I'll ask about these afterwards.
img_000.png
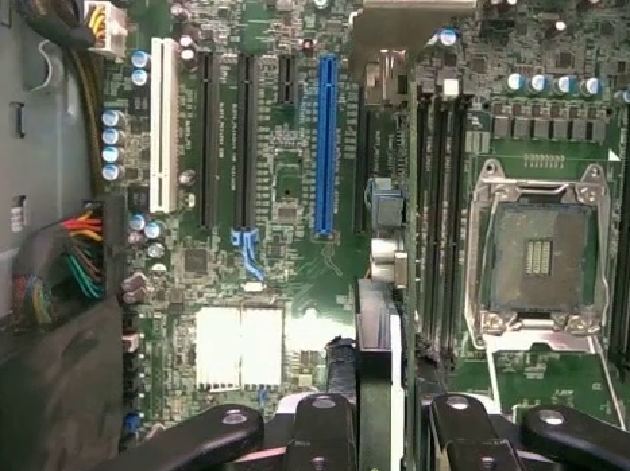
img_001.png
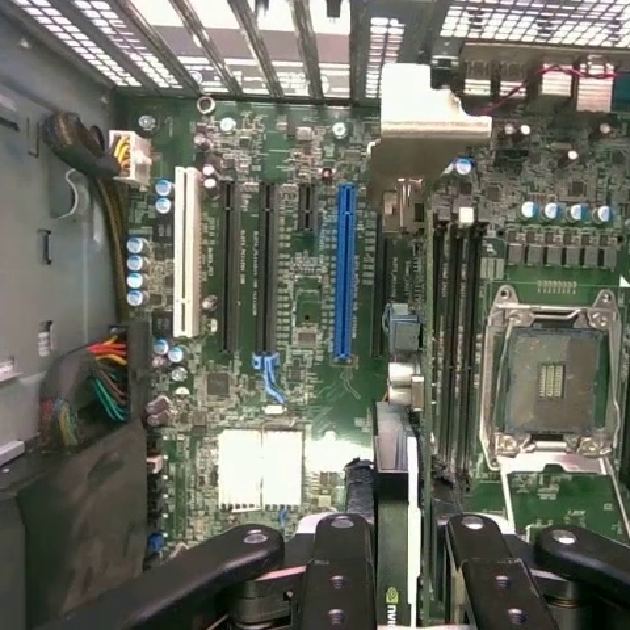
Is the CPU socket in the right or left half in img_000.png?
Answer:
Right
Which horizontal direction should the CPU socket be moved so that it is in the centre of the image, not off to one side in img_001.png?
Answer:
Left
